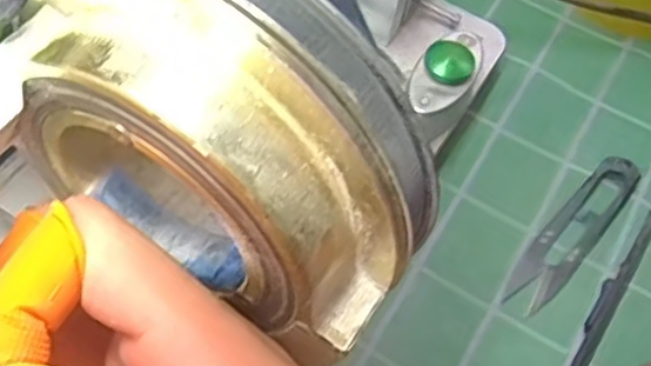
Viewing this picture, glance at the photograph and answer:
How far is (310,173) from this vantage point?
0.169 m

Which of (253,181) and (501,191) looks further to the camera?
(501,191)

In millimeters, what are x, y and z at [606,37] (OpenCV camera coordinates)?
(159, -83, 446)

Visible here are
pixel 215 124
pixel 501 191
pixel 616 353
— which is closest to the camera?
pixel 215 124

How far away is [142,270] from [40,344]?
0.092ft

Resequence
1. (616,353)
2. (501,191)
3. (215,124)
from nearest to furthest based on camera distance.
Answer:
(215,124) < (616,353) < (501,191)

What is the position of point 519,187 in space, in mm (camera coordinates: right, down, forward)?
(97, 2, 391)

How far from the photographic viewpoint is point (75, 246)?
0.177 metres

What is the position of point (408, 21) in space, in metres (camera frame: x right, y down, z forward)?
(0.044, -0.086, 0.413)

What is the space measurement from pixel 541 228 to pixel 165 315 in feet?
0.805

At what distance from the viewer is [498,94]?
0.420 metres

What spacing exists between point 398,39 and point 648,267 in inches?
6.48

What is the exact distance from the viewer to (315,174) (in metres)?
0.170

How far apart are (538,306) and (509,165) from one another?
78mm

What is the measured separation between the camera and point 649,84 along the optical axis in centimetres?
43.3

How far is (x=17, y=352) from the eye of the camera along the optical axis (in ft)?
0.551

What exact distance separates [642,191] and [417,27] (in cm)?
14.0

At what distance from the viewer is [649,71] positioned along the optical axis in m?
0.436

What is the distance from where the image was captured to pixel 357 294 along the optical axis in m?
0.199

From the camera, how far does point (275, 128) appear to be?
0.164m

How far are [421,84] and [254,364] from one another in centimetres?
21.0

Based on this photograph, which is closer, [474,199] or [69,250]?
[69,250]

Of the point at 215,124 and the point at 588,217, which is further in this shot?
the point at 588,217
